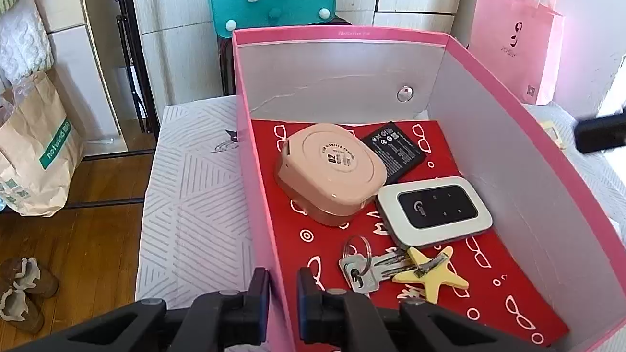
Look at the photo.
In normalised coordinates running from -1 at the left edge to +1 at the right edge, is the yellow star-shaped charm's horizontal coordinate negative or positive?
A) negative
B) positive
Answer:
B
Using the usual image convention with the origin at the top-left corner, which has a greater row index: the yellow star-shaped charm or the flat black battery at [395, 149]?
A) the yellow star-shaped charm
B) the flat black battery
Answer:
A
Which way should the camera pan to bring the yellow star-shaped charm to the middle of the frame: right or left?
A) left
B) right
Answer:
B
